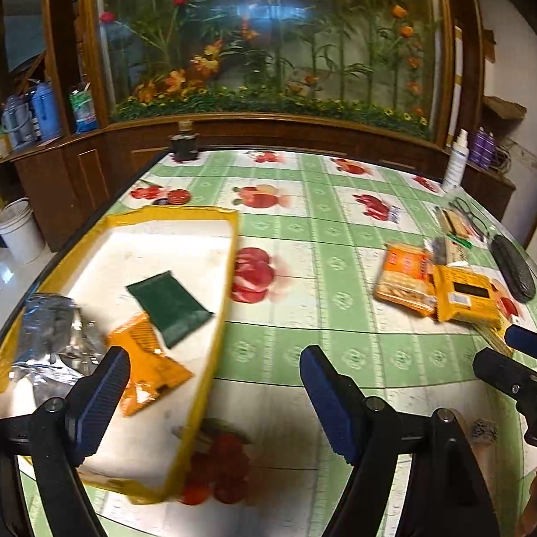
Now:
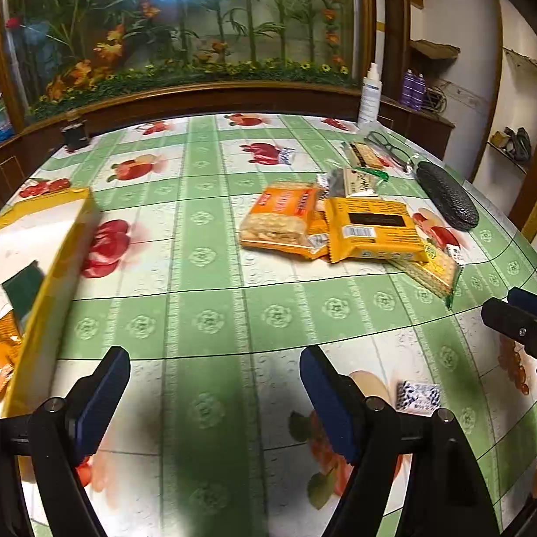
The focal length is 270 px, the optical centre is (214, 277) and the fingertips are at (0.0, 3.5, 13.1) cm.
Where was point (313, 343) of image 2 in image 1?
[424, 384]
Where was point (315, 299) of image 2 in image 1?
[426, 349]
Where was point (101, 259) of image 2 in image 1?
[248, 285]
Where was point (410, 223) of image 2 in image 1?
[492, 295]
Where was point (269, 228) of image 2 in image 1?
[402, 287]
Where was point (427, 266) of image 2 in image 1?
[498, 332]
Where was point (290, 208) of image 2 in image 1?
[415, 271]
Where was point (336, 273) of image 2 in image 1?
[439, 330]
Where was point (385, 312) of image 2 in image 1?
[469, 366]
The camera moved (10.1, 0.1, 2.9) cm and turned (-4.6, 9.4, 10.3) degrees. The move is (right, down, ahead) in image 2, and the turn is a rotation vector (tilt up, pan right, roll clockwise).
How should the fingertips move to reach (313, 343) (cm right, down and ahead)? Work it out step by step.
Same point in image 1: (424, 384)
Lens distortion: too large to triangulate
Depth by eye ≈ 18.1 cm
Right of the camera ≈ 7.1 cm
Down from the camera ≈ 4.7 cm
Offset = (right, down, depth) - fingertips = (7.1, 4.7, 18.1) - (0.0, 3.5, 13.1) = (7.1, 1.2, 5.0) cm
Between the fingers? no
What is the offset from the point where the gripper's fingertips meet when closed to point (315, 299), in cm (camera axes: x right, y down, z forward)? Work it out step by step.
Same point in image 1: (426, 349)
Lens distortion: too large to triangulate
Depth by eye ≈ 20.5 cm
Right of the camera ≈ 8.2 cm
Down from the camera ≈ 1.8 cm
Offset = (right, down, depth) - fingertips = (8.2, 1.8, 20.5) - (0.0, 3.5, 13.1) = (8.2, -1.7, 7.4) cm
Between the fingers? no
